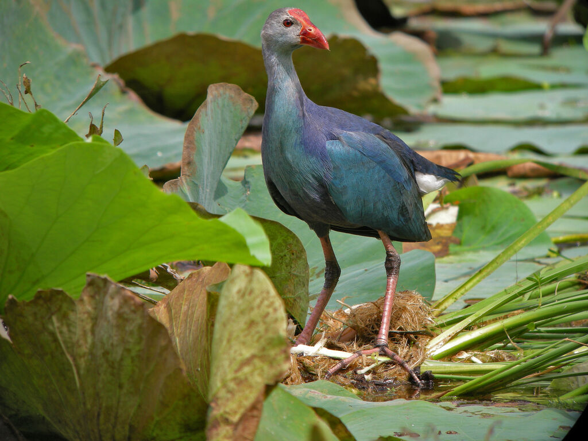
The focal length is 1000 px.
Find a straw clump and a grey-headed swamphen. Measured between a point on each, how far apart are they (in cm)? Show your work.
Straw clump: pixel (364, 336), depth ≈ 113.3 cm
Grey-headed swamphen: pixel (337, 169), depth ≈ 104.7 cm
Difference across the image ≈ 18.8 cm
Depth difference = 113.3 - 104.7 = 8.6 cm
Distance = sqrt(difference across the image^2 + depth difference^2) = sqrt(18.8^2 + 8.6^2) = 20.7 cm
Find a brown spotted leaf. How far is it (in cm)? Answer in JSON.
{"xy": [193, 321], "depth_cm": 84.2}
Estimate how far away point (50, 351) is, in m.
0.78
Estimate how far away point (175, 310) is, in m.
0.86
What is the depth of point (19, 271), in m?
0.80
